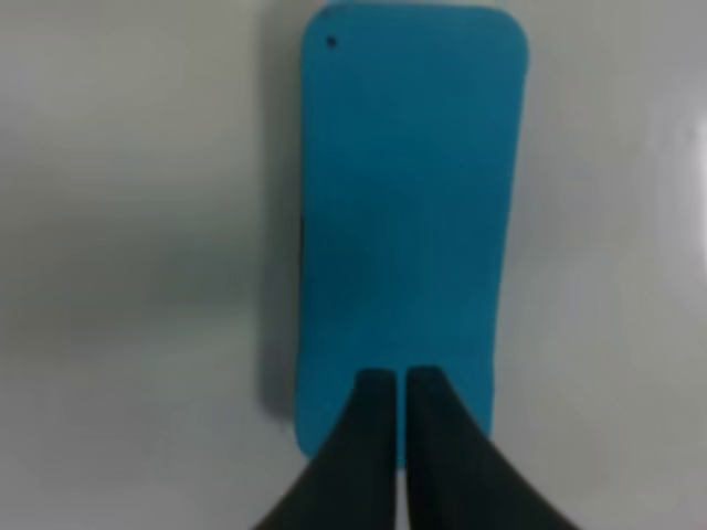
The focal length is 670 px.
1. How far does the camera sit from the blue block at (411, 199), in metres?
0.13 m.
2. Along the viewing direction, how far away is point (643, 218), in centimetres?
15 cm.
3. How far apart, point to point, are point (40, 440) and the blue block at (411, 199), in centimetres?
10 cm.
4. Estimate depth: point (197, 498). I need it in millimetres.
168 mm.
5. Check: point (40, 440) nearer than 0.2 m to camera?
Yep.
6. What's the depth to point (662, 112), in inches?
6 in.
